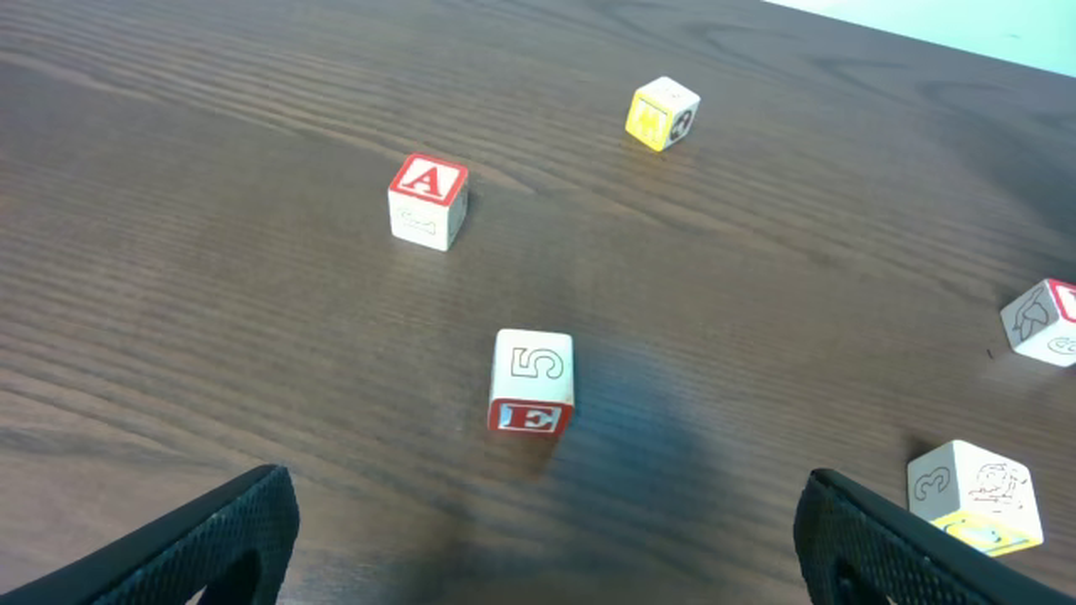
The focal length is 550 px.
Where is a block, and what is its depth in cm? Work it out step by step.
Pixel: (532, 389)
Edge pixels: (529, 432), (538, 332)
Size in the image = sqrt((538 - 529)^2 + (432 - 332)^2) = 100 px
Actual size: about 3.9 cm
Distance = focal length * actual size / size in the image = 550 * 3.9 / 100 = 21.4 cm
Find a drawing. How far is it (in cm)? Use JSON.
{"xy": [935, 479], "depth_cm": 21.7}
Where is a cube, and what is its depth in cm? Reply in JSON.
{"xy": [969, 486], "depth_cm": 20.4}
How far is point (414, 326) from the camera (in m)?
0.243
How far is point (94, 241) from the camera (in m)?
0.245
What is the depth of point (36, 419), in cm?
19.6
